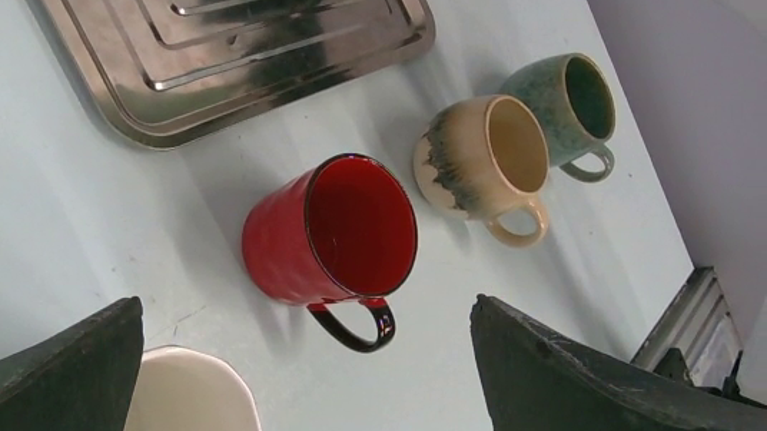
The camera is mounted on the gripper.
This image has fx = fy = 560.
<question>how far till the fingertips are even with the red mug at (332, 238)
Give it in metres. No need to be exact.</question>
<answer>approximately 0.18 metres</answer>
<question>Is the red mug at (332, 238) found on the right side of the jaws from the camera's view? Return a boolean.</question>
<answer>true</answer>
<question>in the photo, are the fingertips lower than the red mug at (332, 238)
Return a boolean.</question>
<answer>true</answer>
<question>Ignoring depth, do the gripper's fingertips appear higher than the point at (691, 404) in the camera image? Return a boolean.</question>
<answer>true</answer>
